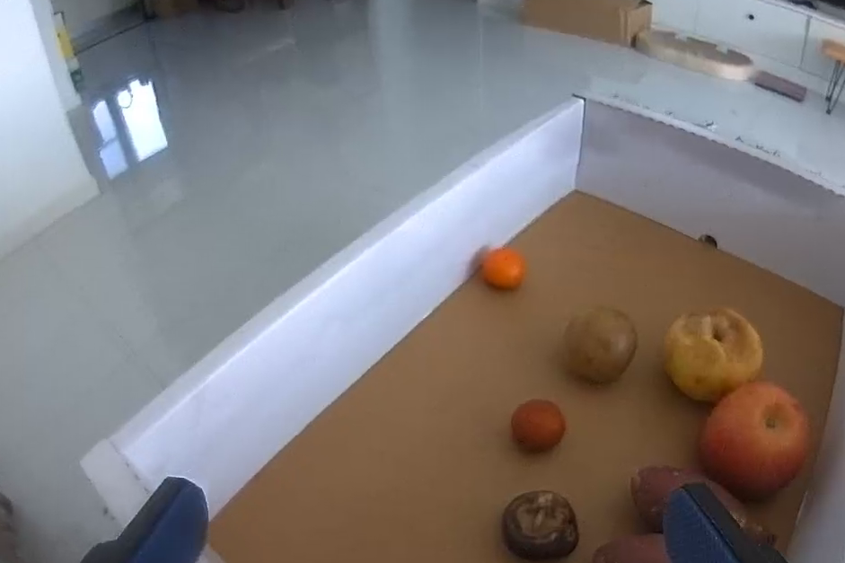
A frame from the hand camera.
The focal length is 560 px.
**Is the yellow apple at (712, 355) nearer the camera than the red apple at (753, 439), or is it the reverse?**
The red apple

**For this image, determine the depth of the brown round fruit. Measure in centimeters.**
33.6 centimeters

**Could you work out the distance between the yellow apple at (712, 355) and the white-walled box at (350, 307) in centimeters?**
22.2 centimeters

